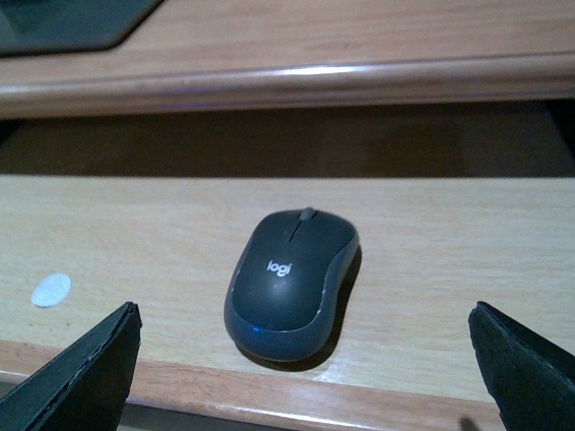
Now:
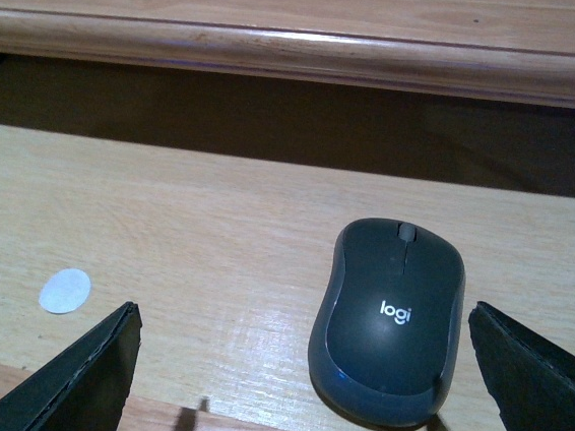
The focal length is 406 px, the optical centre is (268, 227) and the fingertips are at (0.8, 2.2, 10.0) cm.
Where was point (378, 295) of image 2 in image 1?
[268, 258]
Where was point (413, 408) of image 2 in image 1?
[298, 340]
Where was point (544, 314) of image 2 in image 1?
[432, 271]
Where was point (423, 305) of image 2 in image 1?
[301, 260]
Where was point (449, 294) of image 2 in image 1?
[330, 252]
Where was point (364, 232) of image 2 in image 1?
[270, 218]
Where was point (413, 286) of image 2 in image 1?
[296, 248]
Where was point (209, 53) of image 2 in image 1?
[150, 98]
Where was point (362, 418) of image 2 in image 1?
[264, 357]
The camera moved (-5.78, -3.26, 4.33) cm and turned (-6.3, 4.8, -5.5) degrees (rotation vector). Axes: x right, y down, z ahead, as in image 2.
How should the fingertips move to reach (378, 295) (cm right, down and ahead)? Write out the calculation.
Same point in image 1: (268, 258)
Lens distortion: small
Without the rotation = (268, 258) rotated by (6.3, -4.8, 5.5) degrees = (233, 212)
Disparity in x = 233 − 378 = -145 px
Pixels from centre = 233 − 268 = -35 px
Depth = (focal length × move right − pixels from centre × move ahead) ÷ disparity = (406 × (-5.78) − (-35) × 4.33) ÷ (-145) = (-2346.68 − (-151.55)) ÷ (-145) = -2195.13 ÷ (-145) = 15.1 cm
Right of the camera = (x − centre x) × depth ÷ focal length = (378 − 268) × 15.1 ÷ 406 = 4.1 cm
Down from the camera = (y − centre y) × depth ÷ focal length = (295 − 227) × 15.1 ÷ 406 = 2.5 cm
Offset = (right, down, depth) − fingertips = (4.1, 2.5, 15.1) − (0.8, 2.2, 10.0) = (3.3, 0.3, 5.1) cm
Between the fingers? no
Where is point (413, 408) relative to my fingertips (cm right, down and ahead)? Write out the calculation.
Same point in image 1: (298, 340)
Lens distortion: small
Without the rotation = (298, 340) rotated by (6.3, -4.8, 5.5) degrees = (255, 294)
Disparity in x = 255 − 413 = -158 px
Pixels from centre = 255 − 268 = -13 px
Depth = (focal length × move right − pixels from centre × move ahead) ÷ disparity = (406 × (-5.78) − (-13) × 4.33) ÷ (-158) = (-2346.68 − (-56.29)) ÷ (-158) = -2290.39 ÷ (-158) = 14.5 cm
Right of the camera = (x − centre x) × depth ÷ focal length = (413 − 268) × 14.5 ÷ 406 = 5.2 cm
Down from the camera = (y − centre y) × depth ÷ focal length = (408 − 227) × 14.5 ÷ 406 = 6.5 cm
Offset = (right, down, depth) − fingertips = (5.2, 6.5, 14.5) − (0.8, 2.2, 10.0) = (4.4, 4.3, 4.5) cm
Between the fingers? no
